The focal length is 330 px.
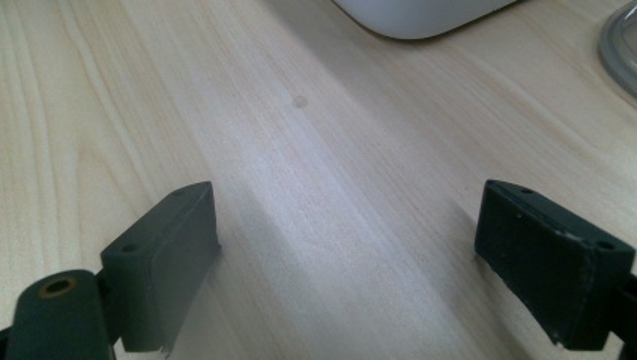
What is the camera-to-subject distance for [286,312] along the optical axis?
0.092 m

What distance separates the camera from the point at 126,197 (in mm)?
110

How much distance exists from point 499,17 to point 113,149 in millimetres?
177

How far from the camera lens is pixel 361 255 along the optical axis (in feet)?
0.326

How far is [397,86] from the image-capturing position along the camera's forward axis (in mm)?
132

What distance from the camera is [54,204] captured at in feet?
0.360

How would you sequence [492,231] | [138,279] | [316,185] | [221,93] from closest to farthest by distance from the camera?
[138,279]
[492,231]
[316,185]
[221,93]

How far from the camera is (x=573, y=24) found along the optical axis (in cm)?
14.8

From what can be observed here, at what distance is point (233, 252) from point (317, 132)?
5.2 centimetres

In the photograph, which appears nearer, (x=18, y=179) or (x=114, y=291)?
(x=114, y=291)

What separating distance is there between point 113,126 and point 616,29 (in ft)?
0.691

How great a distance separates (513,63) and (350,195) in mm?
95

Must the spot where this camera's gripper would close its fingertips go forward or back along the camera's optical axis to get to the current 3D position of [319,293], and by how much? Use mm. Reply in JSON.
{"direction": "back", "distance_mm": 18}

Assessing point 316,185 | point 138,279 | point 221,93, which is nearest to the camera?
point 138,279

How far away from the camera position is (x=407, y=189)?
0.361 feet

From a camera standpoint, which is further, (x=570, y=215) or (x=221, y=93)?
(x=221, y=93)

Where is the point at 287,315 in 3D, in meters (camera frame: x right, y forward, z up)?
(-0.008, 0.092, -0.038)

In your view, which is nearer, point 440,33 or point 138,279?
point 138,279

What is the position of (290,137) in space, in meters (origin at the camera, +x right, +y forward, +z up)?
(-0.010, 0.121, 0.016)

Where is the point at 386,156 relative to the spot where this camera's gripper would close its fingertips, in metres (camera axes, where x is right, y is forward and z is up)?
(0.016, 0.004, 0.017)

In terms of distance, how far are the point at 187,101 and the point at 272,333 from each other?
9.4 centimetres

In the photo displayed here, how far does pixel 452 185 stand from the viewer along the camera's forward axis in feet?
0.363

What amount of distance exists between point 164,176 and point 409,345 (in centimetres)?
9.5

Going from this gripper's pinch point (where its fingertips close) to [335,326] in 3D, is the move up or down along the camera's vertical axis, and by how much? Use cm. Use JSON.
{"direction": "down", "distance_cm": 3.2}

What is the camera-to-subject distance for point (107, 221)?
106 mm

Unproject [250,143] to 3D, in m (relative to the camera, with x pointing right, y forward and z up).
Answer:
(-0.025, 0.120, 0.014)

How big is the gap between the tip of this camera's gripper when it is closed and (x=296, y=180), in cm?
1.8
